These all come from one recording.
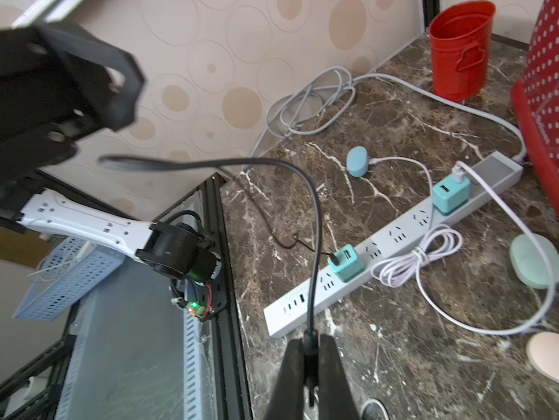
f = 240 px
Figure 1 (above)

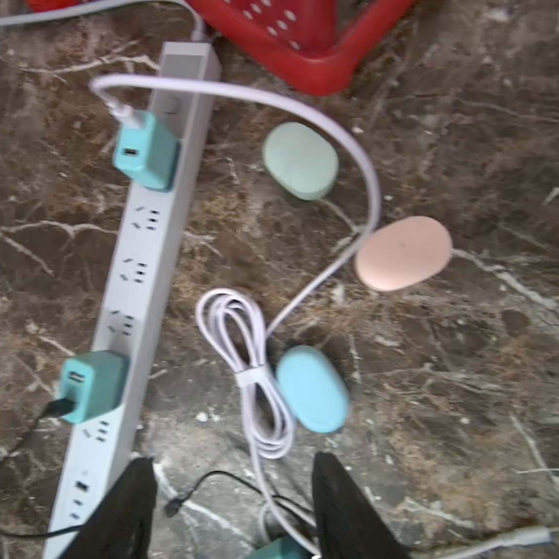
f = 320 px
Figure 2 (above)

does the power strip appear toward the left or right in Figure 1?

right

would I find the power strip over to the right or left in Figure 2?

left

